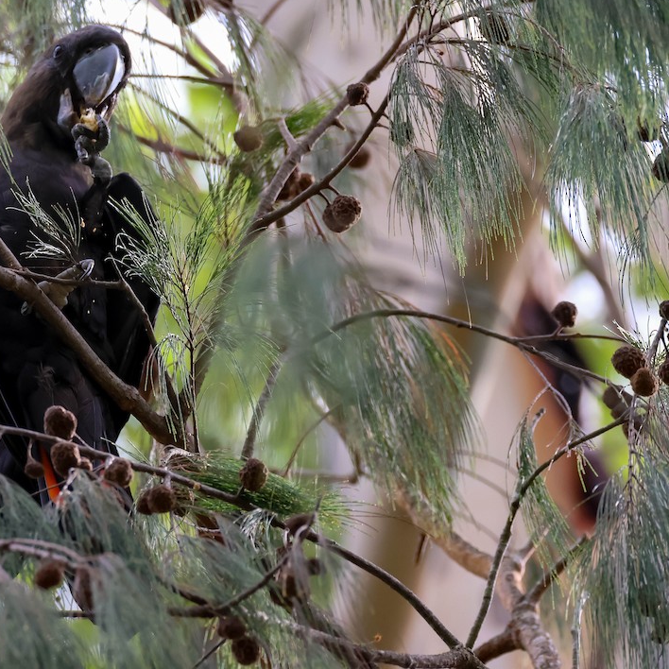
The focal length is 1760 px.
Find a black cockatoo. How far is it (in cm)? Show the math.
Pixel: (94, 251)
Edges: (29, 488), (70, 33)
Size in the image = √((70 - 29)² + (488 - 33)²) = 457 px
True size ≈ 38.0 cm
Distance from the camera = focal length · true size / size in the image = 1760 · 38.0 / 457 = 146.3 cm
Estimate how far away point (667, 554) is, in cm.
108.5
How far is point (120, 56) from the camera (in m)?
1.478
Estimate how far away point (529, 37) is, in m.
1.173
